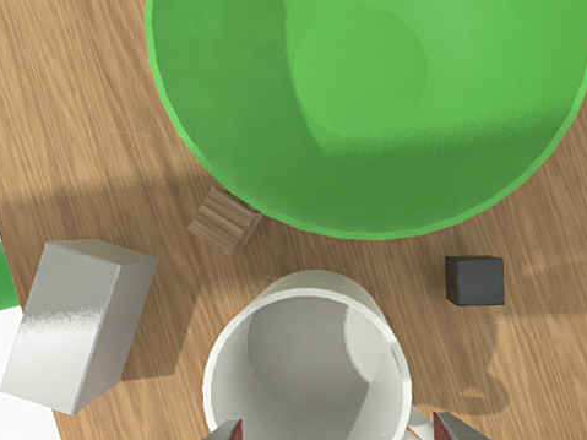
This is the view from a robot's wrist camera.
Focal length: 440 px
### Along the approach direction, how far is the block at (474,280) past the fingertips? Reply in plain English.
Moving straight along its axis, the tool tip reaches the level of the block at (474,280) after 0.095 metres.

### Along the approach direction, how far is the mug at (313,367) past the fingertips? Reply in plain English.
Moving straight along its axis, the tool tip reaches the level of the mug at (313,367) after 0.116 metres.

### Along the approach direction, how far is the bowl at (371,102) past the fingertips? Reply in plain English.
Moving straight along its axis, the tool tip reaches the level of the bowl at (371,102) after 0.116 metres.

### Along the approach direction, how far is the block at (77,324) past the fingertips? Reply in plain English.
Moving straight along its axis, the tool tip reaches the level of the block at (77,324) after 0.075 metres.

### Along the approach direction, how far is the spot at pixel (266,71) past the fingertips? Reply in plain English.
Moving straight along its axis, the tool tip reaches the level of the spot at pixel (266,71) after 0.112 metres.

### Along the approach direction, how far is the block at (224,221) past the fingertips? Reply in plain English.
Moving straight along its axis, the tool tip reaches the level of the block at (224,221) after 0.094 metres.

